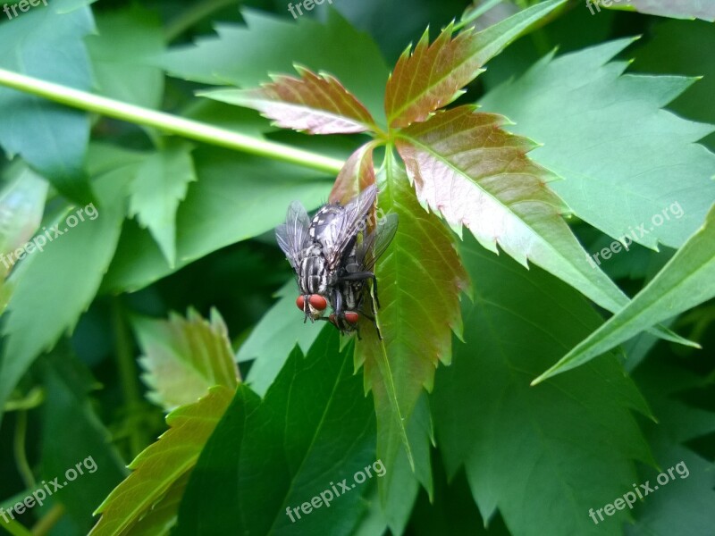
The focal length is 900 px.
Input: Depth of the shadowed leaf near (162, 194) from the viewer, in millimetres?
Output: It's about 106 millimetres away.
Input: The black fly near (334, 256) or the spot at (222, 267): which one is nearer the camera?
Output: The black fly near (334, 256) is the nearer one.
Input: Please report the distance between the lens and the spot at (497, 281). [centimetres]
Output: Roughly 9.1 centimetres from the viewpoint.
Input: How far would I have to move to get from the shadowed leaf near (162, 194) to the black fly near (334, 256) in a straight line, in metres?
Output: Close to 0.027 metres.
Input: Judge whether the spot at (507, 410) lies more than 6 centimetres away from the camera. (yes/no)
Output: Yes.
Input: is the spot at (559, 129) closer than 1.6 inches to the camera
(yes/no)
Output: No.
